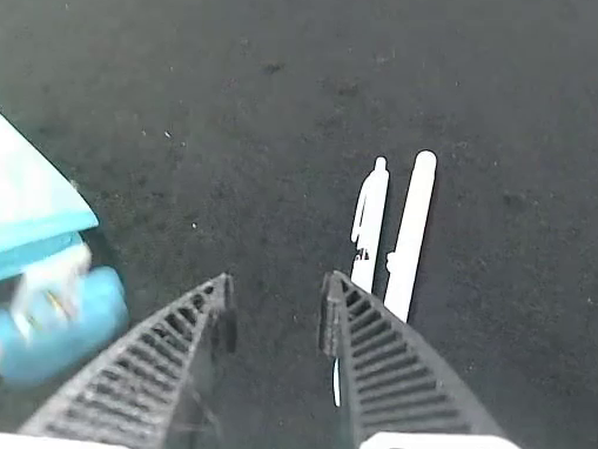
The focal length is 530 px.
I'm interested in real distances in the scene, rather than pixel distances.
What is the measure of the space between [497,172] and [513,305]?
0.077 m

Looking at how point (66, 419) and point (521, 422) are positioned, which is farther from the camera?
point (521, 422)

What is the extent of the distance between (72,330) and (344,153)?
0.176 metres

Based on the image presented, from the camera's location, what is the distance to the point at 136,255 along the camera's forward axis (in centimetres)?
28.9

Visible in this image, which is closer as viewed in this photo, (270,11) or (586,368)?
(586,368)

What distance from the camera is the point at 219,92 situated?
1.109 feet

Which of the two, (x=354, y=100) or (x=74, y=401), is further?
(x=354, y=100)

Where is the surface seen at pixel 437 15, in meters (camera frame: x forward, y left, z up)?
(0.363, -0.094, 0.141)

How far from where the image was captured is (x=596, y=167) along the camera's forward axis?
1.011ft

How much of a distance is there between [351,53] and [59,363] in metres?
0.253

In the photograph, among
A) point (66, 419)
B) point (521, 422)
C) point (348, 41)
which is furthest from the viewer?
point (348, 41)

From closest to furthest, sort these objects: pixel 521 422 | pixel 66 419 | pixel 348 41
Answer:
pixel 66 419 < pixel 521 422 < pixel 348 41

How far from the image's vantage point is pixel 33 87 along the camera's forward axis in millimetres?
342

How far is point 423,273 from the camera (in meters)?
0.283

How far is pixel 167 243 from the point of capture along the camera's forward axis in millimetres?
292

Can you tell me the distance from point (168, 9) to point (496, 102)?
0.757ft

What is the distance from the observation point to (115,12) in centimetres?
37.2

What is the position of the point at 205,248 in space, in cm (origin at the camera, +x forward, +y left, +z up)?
(29.0, 5.1, -1.3)

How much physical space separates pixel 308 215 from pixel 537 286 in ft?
0.399

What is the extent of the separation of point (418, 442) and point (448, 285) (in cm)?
20.8

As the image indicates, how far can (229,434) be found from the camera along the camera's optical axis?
9.81 inches

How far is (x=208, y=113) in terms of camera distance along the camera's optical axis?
1.086 feet

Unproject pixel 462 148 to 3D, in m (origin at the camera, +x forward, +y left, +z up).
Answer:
(0.315, -0.095, 0.044)
